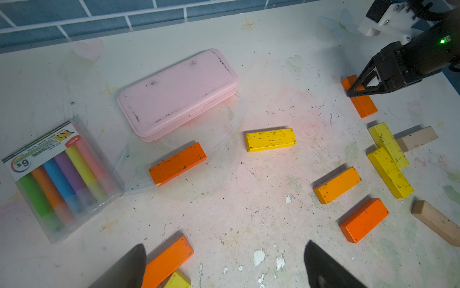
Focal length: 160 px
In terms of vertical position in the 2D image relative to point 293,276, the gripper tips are further up.
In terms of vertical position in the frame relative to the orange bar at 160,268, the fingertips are further up.
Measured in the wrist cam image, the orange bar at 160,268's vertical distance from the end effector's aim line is 14.4 cm down.
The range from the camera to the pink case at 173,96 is 26.7 cm.
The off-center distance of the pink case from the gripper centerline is 8.6 cm left.
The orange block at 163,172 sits 18.4 cm from the gripper's fingertips.
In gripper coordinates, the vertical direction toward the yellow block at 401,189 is down.
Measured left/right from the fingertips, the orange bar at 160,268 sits 8.9 cm left.
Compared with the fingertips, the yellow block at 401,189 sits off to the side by 32.1 cm right.
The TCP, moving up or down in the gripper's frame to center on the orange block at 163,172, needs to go 5.0 cm down.
